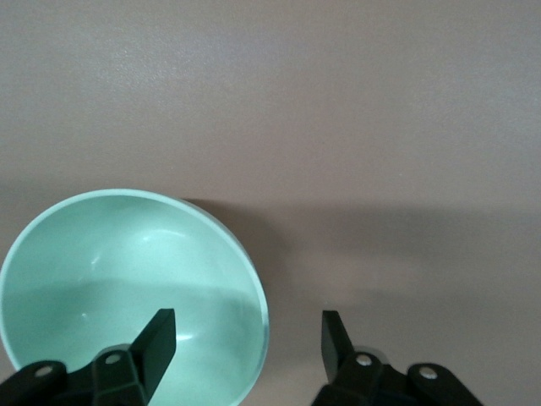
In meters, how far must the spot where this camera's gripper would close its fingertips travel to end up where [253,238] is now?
0.058

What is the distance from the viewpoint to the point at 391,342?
216 millimetres

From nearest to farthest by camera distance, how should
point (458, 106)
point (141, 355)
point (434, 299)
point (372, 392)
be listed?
point (372, 392) < point (141, 355) < point (458, 106) < point (434, 299)

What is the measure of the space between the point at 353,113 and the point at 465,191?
8.3 centimetres

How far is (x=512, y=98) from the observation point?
18.7 centimetres

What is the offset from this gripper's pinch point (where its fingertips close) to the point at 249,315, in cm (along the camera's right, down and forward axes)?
(-0.2, 0.5, 2.6)

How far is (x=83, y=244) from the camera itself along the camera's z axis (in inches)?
7.39

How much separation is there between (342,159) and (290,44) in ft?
0.239

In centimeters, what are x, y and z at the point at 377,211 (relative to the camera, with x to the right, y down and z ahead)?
(6.4, 0.4, 20.1)

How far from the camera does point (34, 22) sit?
18.9cm

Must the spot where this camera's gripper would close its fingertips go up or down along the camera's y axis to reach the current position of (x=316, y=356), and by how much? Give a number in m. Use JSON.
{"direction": "down", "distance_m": 0.043}

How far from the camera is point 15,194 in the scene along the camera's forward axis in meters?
0.208

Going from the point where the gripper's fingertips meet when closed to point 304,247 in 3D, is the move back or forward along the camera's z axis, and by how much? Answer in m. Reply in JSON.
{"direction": "forward", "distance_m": 0.043}

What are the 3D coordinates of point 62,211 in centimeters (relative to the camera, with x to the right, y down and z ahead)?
(-10.4, 0.4, 16.1)

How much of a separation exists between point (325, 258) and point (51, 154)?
184mm

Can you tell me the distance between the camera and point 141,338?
0.414 ft

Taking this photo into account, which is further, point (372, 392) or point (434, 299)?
point (434, 299)

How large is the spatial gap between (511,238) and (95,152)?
26.4 centimetres

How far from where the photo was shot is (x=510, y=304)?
0.683 ft

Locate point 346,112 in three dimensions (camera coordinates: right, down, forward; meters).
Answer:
(0.043, -0.054, 0.192)

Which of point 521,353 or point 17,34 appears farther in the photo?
point 521,353

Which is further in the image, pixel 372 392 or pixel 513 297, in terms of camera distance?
pixel 513 297

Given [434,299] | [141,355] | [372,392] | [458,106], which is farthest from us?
[434,299]

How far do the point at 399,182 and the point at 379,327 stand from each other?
9.6cm

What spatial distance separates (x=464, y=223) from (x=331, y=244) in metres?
0.082

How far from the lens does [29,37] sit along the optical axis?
0.191 meters

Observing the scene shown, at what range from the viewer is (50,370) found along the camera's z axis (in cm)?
10.4
